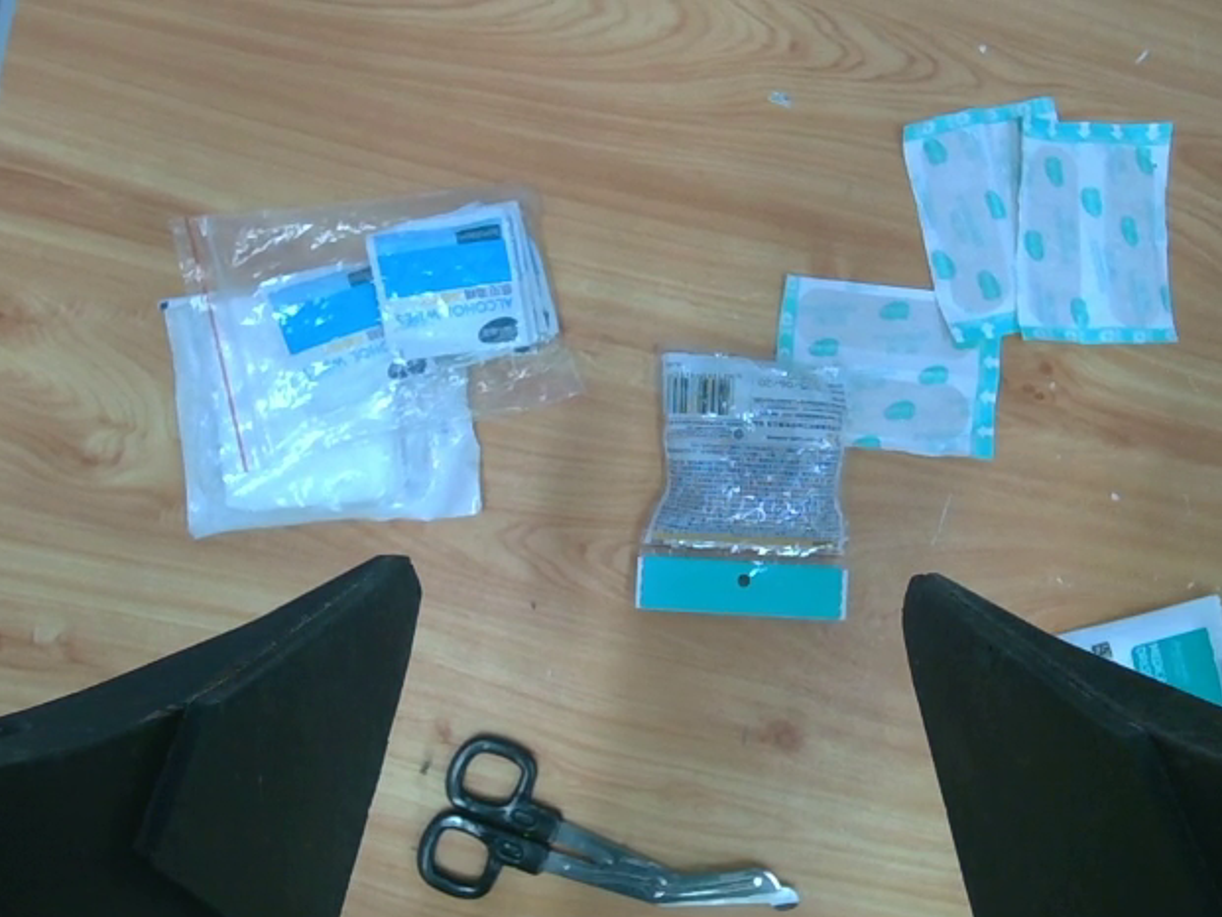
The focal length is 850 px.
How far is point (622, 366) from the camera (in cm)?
32.5
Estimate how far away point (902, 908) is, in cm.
33.4
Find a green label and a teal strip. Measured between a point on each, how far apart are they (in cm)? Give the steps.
Green label: at (1175, 658), depth ≈ 33.1 cm
Teal strip: at (689, 583), depth ≈ 32.0 cm
Offset in the image plane ≈ 19.4 cm
Depth offset = 33.1 − 32.0 = 1.1 cm
Straight-line distance = √(offset in the image plane² + depth offset²) = √(19.4² + 1.1²) = 19.4 cm
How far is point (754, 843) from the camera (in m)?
0.331
